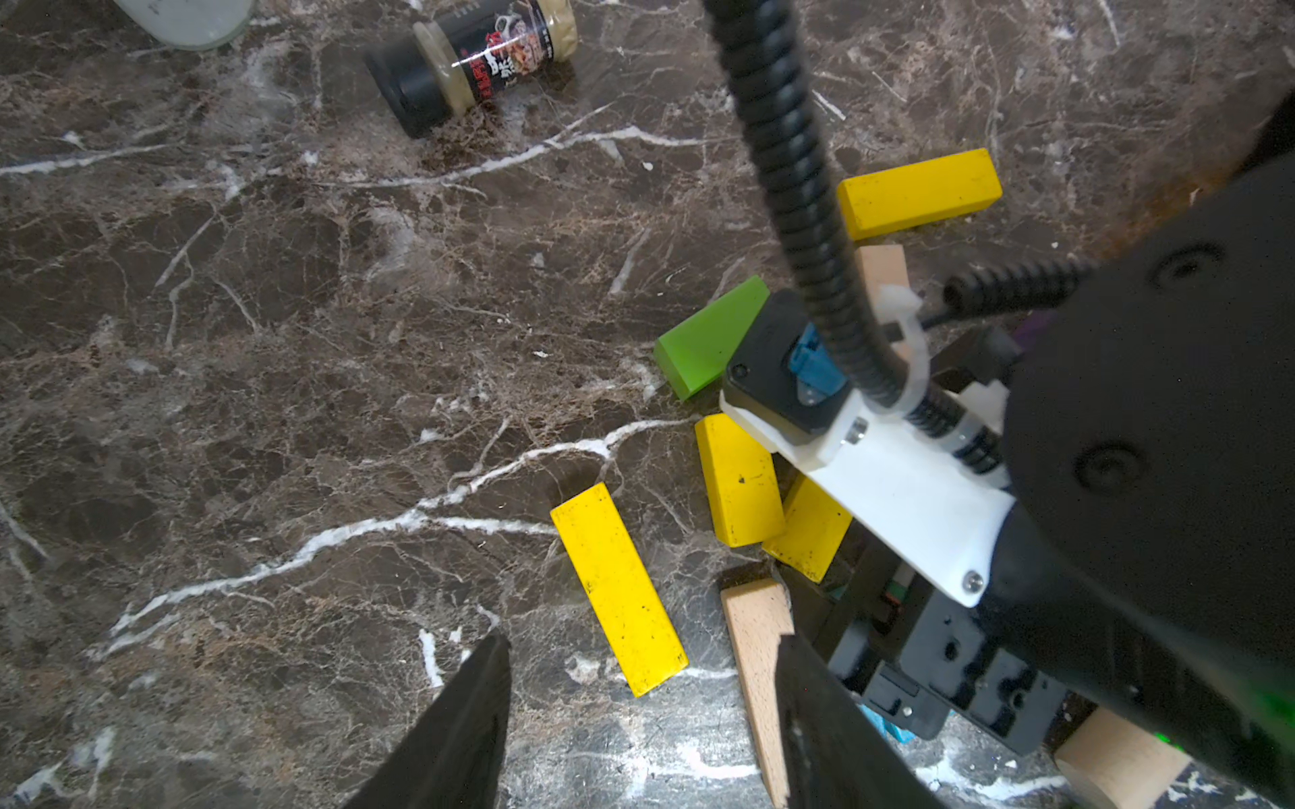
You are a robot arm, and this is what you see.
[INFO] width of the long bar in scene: 1 in.
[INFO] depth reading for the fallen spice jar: 9 in.
